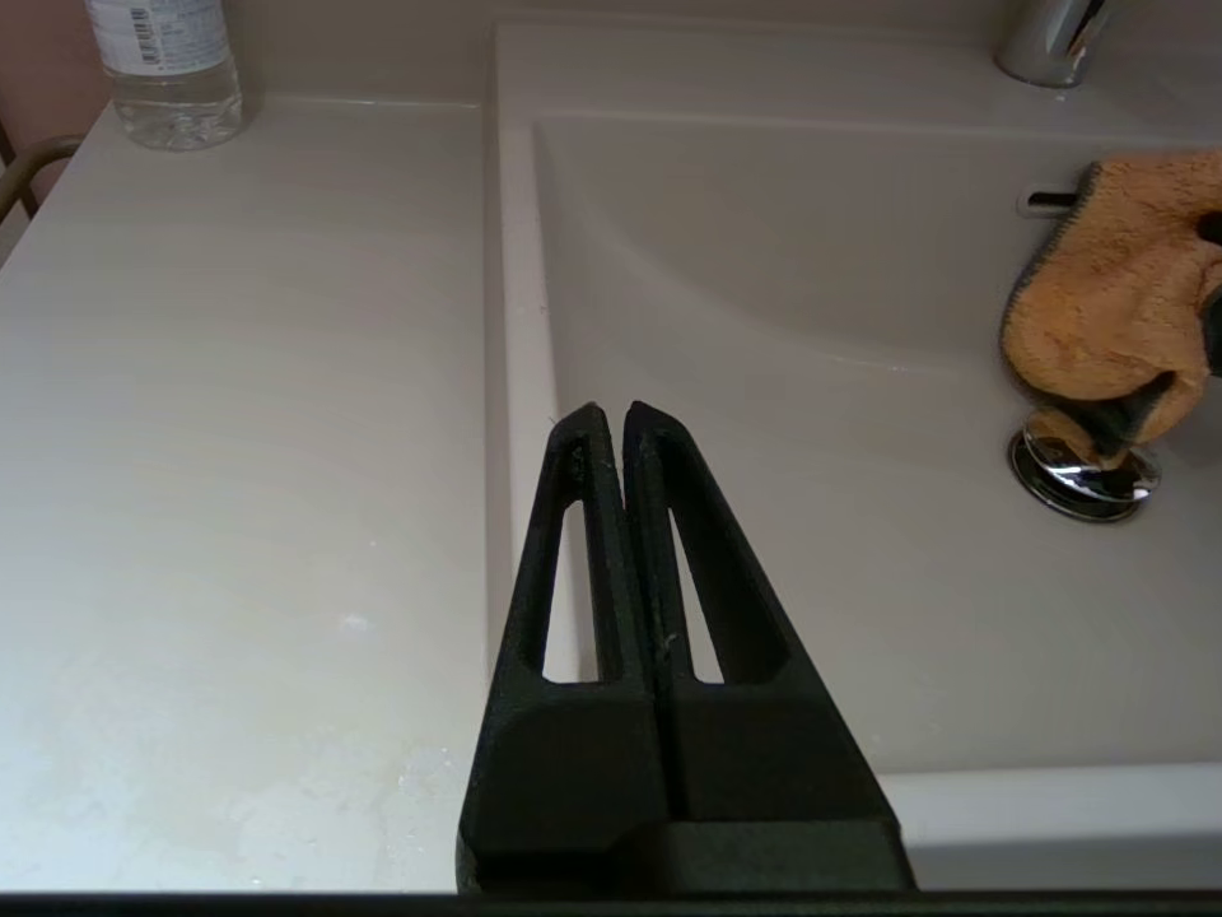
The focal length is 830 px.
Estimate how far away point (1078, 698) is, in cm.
34.8
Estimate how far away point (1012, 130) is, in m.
0.42
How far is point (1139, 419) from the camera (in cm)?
40.0
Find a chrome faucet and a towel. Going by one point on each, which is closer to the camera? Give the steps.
Chrome faucet: at (1041, 55), depth ≈ 44.9 cm
Towel: at (1127, 313), depth ≈ 39.5 cm
Compare the depths: 39.5 < 44.9
Closer to the camera: towel
